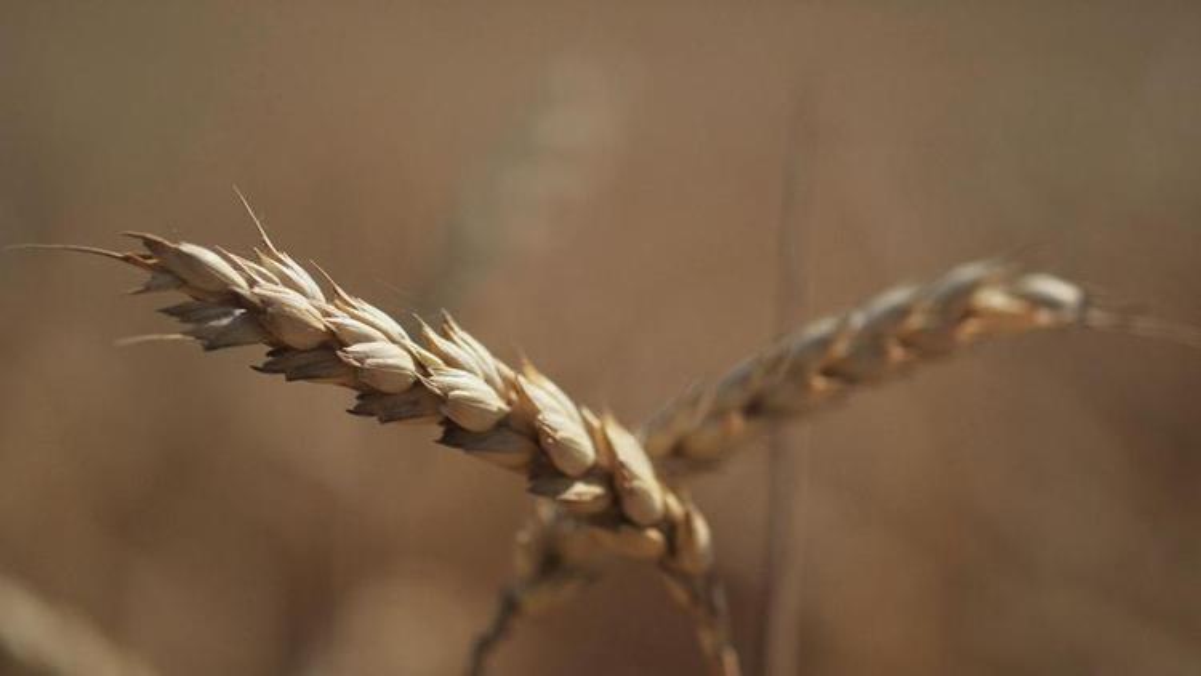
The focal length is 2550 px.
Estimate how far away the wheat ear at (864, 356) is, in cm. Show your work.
Opposite edges: (645, 451), (1069, 281)
Real size ≈ 5.2 cm
Size in the image = sqrt((1069 - 645)^2 + (451 - 281)^2) = 457 px
Depth = focal length * real size / size in the image = 2550 * 5.2 / 457 = 29.0 cm
